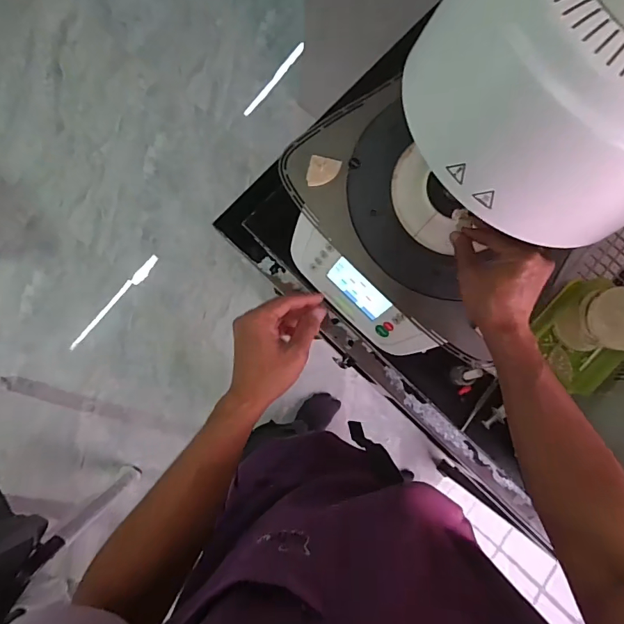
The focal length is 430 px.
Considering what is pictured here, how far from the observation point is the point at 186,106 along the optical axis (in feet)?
4.711

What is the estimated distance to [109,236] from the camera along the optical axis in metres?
1.395

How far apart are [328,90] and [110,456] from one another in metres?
1.224

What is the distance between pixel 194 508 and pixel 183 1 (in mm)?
1609

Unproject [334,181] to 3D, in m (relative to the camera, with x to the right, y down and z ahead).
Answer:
(0.028, -0.166, 0.546)

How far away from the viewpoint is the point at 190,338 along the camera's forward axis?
141.8cm

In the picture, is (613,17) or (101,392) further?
(101,392)

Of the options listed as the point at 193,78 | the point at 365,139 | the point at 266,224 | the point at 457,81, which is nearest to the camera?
the point at 457,81

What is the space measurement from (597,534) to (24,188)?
1.641m

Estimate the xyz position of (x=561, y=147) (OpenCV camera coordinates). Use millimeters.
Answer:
(181, -119, 312)

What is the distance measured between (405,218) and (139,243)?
3.597 ft

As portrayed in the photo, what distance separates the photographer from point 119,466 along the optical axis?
1341 mm

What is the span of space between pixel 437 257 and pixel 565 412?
238mm

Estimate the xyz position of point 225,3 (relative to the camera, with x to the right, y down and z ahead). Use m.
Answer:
(-0.288, -1.024, 1.435)

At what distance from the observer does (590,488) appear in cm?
37.3

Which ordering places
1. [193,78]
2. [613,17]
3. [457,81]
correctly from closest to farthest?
[613,17], [457,81], [193,78]

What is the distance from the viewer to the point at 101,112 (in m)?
1.414

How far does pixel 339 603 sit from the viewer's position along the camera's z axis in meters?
0.259

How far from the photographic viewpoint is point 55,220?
4.528 feet

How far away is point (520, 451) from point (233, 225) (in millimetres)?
500

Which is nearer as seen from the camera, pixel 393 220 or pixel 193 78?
pixel 393 220

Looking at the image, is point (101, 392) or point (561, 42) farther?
point (101, 392)

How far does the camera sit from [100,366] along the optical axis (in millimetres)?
1382
